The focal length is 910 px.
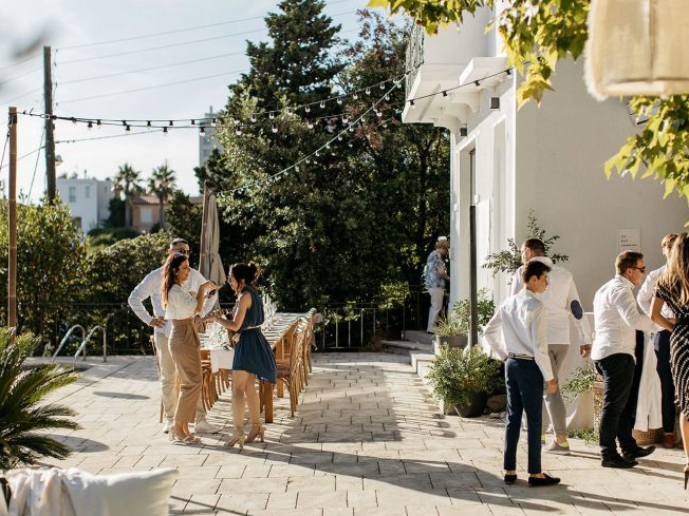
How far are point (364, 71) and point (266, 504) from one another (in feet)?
58.7

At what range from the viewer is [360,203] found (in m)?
21.2

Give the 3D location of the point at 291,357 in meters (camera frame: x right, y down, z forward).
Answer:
(-0.60, 1.12, 10.24)

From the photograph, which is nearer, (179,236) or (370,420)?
(370,420)

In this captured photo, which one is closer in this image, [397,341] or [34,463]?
[34,463]

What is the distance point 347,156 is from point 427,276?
5.32 meters

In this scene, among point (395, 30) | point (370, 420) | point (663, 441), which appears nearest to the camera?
point (663, 441)

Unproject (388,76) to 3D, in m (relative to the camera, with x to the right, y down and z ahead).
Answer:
(1.11, -4.61, 23.11)

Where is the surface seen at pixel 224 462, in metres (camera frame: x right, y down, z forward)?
(-1.05, 1.80, 7.97)

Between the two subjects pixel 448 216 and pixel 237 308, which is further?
pixel 448 216

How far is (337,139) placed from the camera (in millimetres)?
22177

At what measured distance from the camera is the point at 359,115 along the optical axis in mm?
22298

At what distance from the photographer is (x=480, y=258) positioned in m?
14.3

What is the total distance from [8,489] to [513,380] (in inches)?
156

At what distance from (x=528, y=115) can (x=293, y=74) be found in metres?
13.7

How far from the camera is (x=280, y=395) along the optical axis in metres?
12.2

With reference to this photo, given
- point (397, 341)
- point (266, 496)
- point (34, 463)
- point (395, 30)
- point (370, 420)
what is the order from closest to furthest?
point (34, 463) → point (266, 496) → point (370, 420) → point (397, 341) → point (395, 30)

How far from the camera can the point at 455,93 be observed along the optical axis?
47.0ft

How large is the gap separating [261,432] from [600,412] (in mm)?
3211

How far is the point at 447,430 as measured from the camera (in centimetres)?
929

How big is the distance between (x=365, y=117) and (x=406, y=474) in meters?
15.9

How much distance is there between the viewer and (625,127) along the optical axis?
11.3 metres

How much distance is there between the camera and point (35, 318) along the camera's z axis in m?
20.5
